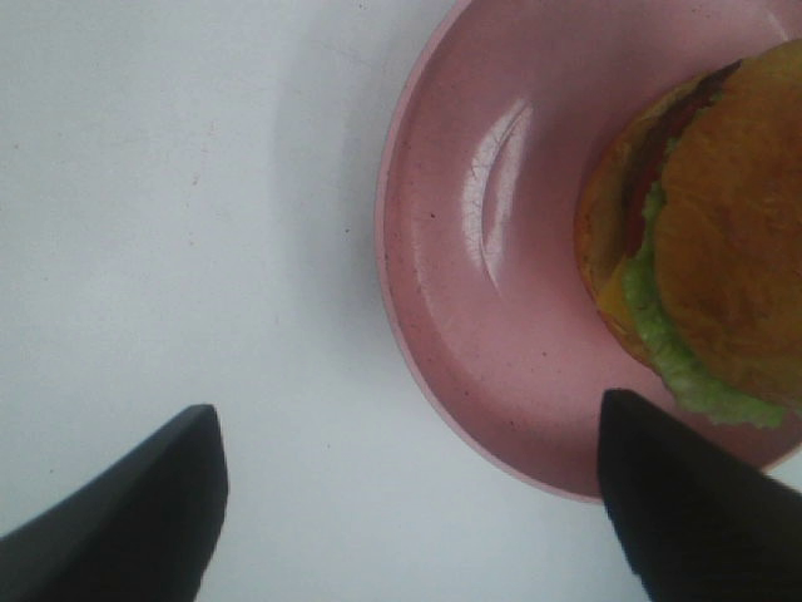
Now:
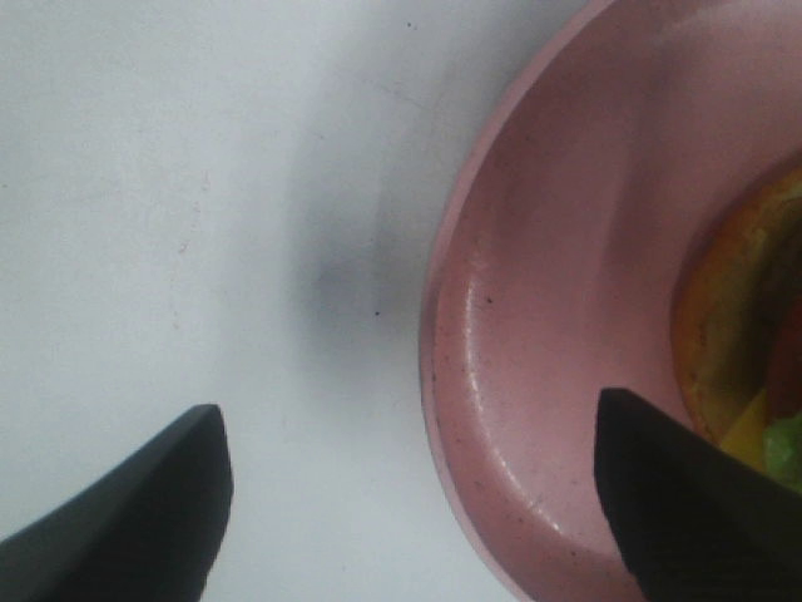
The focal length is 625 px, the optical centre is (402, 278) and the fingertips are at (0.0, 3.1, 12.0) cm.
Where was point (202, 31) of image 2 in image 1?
[206, 15]
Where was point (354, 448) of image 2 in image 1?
[334, 341]
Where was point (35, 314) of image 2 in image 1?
[84, 234]
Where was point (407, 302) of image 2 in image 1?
[369, 219]
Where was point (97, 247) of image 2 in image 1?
[129, 181]
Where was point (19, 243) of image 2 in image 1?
[71, 179]
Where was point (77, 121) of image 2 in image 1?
[113, 84]
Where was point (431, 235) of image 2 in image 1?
[379, 160]
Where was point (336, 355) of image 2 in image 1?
[316, 264]
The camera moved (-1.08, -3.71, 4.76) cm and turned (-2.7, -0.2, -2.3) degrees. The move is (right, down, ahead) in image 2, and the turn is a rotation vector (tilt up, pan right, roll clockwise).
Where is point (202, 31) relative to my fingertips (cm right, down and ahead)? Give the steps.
Same point in image 1: (206, 15)
Lens distortion: small
Corrected for the turn = (206, 15) rotated by (2.7, 0.2, 2.3) degrees = (216, -28)
Shift in y = -28 - 31 = -59 px
Pixels from centre = -28 - 278 = -306 px
Depth = (focal length * move down - pixels from centre * move ahead) / shift = (625 * (-3.71) - (-306) * 4.76) / (-59) = (-2318.75 - (-1456.56)) / (-59) = -862.19 / (-59) = 14.6 cm
Right of the camera = (x - centre x) * depth / focal length = (202 - 402) * 14.6 / 625 = -4.7 cm
Down from the camera = (y - centre y) * depth / focal length = (31 - 278) * 14.6 / 625 = -5.8 cm
Offset = (right, down, depth) - fingertips = (-4.7, -5.8, 14.6) - (0.0, 3.1, 12.0) = (-4.7, -8.9, 2.6) cm
Would the fingertips close on that exact spot? no
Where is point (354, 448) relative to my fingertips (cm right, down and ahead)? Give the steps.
Same point in image 1: (334, 341)
Lens distortion: small
Corrected for the turn = (334, 341) rotated by (2.7, 0.2, 2.3) degrees = (335, 309)
Shift in y = 309 - 448 = -139 px
Pixels from centre = 309 - 278 = 31 px
Depth = (focal length * move down - pixels from centre * move ahead) / shift = (625 * (-3.71) - 31 * 4.76) / (-139) = (-2318.75 - 147.56) / (-139) = -2466.31 / (-139) = 17.7 cm
Right of the camera = (x - centre x) * depth / focal length = (354 - 402) * 17.7 / 625 = -1.4 cm
Down from the camera = (y - centre y) * depth / focal length = (448 - 278) * 17.7 / 625 = 4.8 cm
Offset = (right, down, depth) - fingertips = (-1.4, 4.8, 17.7) - (0.0, 3.1, 12.0) = (-1.4, 1.7, 5.7) cm
Would the fingertips close on that exact spot? no
